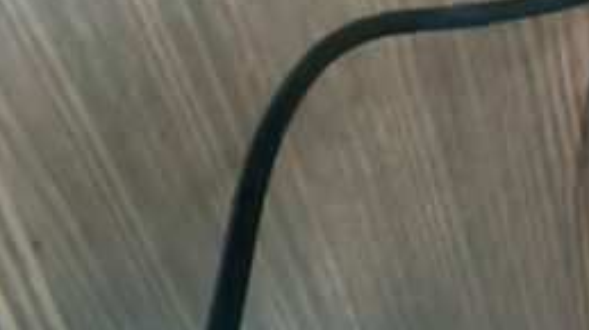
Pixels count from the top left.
[request] Report the depth value at point (339, 190).
[reply] about 6.7in
[request] Compute the depth of point (319, 33) in camera coordinates.
[reply] about 6.2in
[request] From the viewpoint of this shot, is point (392, 158) under 3.1in away?
[reply] no
[request] What is the distance between the camera and point (135, 151)?
[reply] about 6.2in
[request] Give me the range from the camera to point (48, 297).
[reply] about 6.4in
[request] Depth reading at point (7, 228)?
[reply] about 6.1in
[request] camera to point (1, 69) distance pls
[reply] about 5.7in
[request] Could you work out the distance between point (7, 228) and point (135, 151)?
[reply] about 1.3in
